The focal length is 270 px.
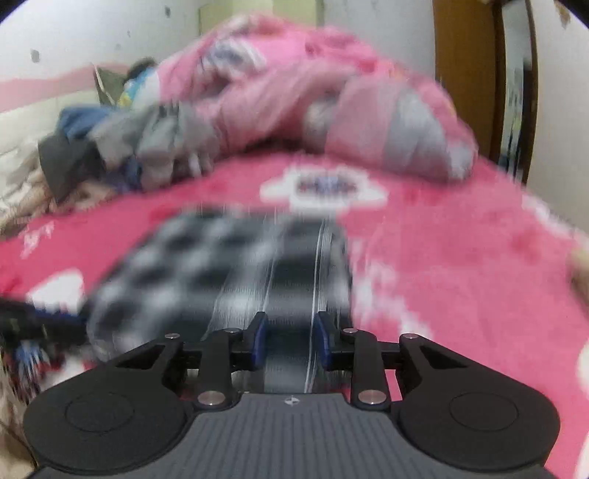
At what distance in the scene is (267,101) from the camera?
2.107 ft

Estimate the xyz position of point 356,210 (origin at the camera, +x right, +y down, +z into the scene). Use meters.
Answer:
(0.098, -0.066, 0.421)

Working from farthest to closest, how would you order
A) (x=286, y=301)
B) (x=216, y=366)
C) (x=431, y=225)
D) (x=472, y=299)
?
(x=431, y=225)
(x=472, y=299)
(x=286, y=301)
(x=216, y=366)

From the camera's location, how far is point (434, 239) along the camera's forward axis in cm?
33.6

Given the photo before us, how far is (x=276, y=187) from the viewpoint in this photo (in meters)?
0.53

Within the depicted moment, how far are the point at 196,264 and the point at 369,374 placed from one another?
19.4 centimetres

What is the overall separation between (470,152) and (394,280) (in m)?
0.70

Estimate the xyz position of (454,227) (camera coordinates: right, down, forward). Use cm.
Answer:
(24.7, -3.9, 37.0)

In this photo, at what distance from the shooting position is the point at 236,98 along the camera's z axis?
0.66 metres

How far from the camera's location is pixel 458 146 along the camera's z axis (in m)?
0.66

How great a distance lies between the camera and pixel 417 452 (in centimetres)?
3.8

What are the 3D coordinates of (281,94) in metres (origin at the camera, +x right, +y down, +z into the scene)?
(-0.032, -0.413, 0.634)

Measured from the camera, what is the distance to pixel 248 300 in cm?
17.6

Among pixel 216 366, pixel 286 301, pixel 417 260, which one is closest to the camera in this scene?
pixel 216 366

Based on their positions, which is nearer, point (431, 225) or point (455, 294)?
point (455, 294)

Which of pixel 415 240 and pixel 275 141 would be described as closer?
pixel 415 240

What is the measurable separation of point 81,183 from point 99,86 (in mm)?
998

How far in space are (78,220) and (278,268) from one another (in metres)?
0.49

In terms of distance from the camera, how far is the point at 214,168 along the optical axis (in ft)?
2.19

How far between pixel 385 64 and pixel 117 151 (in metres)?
0.96

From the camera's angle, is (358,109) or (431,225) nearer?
(431,225)

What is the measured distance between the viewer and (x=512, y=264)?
0.917 feet

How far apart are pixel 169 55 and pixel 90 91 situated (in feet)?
2.92
